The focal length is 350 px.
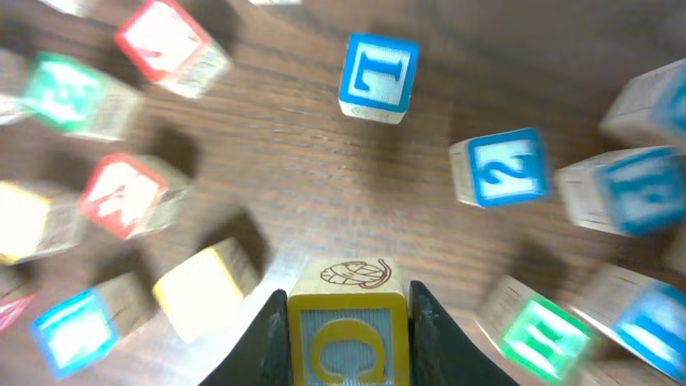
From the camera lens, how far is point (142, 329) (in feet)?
0.62

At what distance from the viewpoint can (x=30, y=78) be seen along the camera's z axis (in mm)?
191

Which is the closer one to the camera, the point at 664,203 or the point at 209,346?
the point at 664,203

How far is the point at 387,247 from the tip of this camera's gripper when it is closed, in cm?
9.1

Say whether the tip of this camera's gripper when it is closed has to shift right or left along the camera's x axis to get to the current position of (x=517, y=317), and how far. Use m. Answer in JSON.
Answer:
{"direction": "right", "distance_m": 0.077}

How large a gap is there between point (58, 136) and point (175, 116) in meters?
0.07

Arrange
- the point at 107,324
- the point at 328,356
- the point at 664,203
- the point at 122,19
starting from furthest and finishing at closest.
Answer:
the point at 122,19
the point at 107,324
the point at 664,203
the point at 328,356

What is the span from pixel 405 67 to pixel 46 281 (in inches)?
8.92

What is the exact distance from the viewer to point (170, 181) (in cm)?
16.8

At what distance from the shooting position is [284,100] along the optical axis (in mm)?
184

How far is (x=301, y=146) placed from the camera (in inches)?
7.23

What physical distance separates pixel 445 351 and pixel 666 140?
0.523ft

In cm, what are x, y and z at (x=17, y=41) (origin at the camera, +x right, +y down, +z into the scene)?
(-18.0, -8.4, 19.3)

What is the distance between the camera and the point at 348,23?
180mm

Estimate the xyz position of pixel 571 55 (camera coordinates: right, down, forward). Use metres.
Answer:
(0.117, -0.068, 0.173)

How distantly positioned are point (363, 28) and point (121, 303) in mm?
188

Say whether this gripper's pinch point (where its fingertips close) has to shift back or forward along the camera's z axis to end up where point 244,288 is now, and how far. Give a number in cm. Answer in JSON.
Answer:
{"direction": "forward", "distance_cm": 7.1}

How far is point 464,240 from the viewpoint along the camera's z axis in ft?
0.59

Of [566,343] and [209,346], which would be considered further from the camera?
[209,346]

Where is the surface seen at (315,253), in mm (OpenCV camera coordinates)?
(-13, 33, 185)

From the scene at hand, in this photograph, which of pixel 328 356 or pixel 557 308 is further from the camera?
pixel 557 308

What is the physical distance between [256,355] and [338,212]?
12.2cm

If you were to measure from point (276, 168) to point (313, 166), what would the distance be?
0.02 metres

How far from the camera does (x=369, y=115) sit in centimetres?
16.9

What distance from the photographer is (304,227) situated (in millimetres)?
185

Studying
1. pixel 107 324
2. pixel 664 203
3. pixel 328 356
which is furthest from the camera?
pixel 107 324

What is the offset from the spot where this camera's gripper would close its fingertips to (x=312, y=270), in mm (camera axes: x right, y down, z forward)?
(-8, -11, 10)
